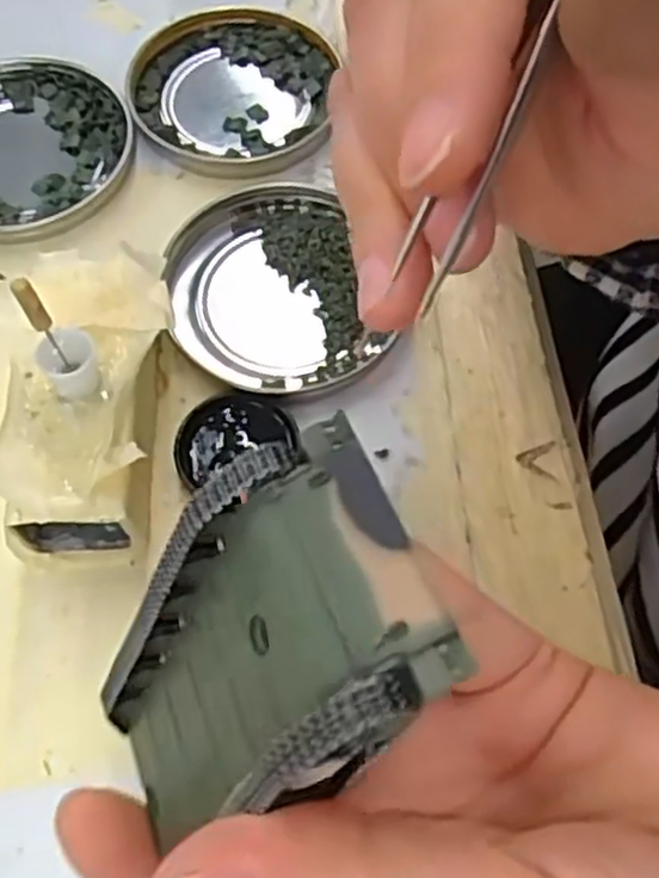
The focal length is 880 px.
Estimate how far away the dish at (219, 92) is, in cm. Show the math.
Edges: (128, 69), (337, 69)
Actual size ≈ 7.8 cm
Size in the image = 337 − 128 = 209 px
Depth = focal length × actual size ÷ size in the image = 880 × 7.8 ÷ 209 = 32.8 cm
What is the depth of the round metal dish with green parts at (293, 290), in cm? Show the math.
Edges: (172, 337), (396, 337)
Actual size ≈ 7.3 cm
Size in the image = 396 − 172 = 224 px
Depth = focal length × actual size ÷ size in the image = 880 × 7.3 ÷ 224 = 28.7 cm
